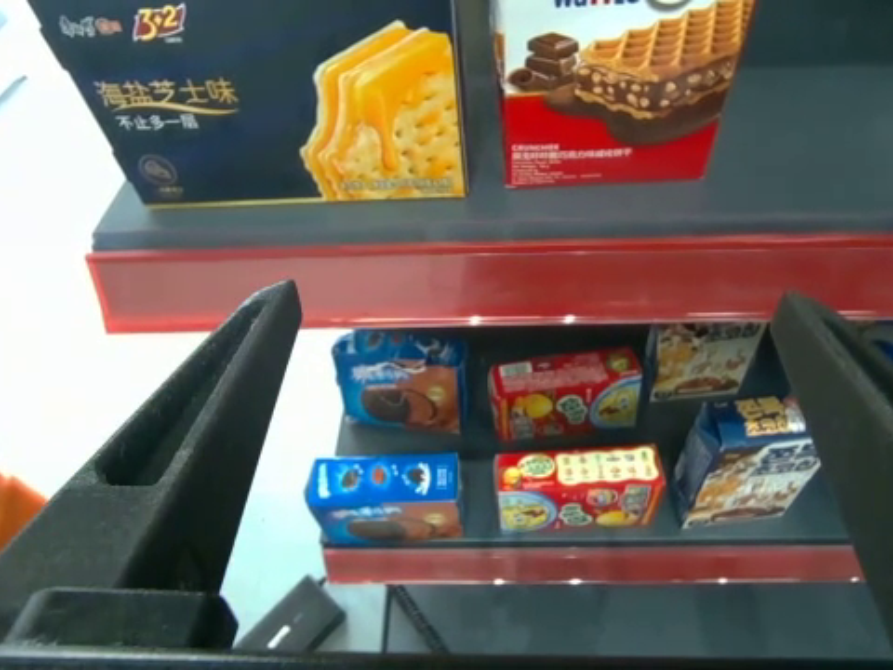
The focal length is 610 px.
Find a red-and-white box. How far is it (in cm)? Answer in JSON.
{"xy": [618, 66], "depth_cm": 22.9}
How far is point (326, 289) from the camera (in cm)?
26.2
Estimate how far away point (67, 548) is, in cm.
7.1
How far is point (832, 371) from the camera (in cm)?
10.5
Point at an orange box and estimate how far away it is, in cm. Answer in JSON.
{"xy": [585, 486], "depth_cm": 52.9}
